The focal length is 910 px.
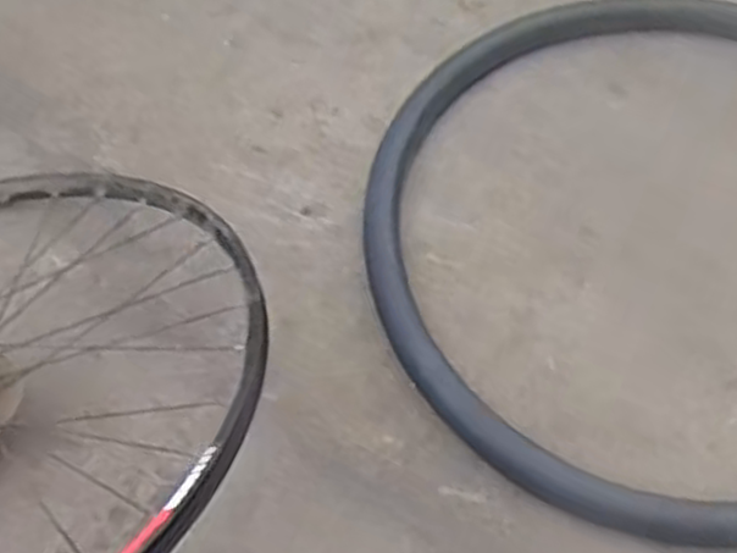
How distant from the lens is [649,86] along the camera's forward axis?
3.382 ft

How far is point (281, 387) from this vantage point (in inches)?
34.34

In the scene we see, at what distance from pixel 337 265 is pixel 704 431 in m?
0.390

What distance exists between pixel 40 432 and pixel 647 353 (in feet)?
1.834

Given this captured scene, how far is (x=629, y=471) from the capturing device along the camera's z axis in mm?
797

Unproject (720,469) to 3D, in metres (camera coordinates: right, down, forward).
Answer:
(0.313, 0.172, 0.789)

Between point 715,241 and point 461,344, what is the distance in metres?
0.294

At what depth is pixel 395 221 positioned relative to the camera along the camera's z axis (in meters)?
0.931

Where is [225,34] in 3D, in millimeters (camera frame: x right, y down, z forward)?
(-168, -288, 1109)

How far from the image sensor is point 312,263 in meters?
0.939

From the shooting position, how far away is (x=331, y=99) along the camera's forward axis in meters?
1.048

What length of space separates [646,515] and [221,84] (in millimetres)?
661

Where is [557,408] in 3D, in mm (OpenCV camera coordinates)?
(176, 123, 837)

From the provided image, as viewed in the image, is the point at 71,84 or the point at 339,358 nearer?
the point at 339,358

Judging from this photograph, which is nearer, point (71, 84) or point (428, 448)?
point (428, 448)

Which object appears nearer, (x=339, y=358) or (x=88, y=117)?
(x=339, y=358)

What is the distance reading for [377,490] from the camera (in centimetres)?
81.2

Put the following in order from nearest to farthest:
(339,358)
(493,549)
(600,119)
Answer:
(493,549)
(339,358)
(600,119)

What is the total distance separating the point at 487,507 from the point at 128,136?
556 millimetres

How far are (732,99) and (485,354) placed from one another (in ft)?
1.422

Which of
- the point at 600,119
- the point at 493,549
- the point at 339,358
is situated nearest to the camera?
the point at 493,549

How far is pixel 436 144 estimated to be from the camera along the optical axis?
98.9 centimetres

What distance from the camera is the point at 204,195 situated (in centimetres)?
97.8
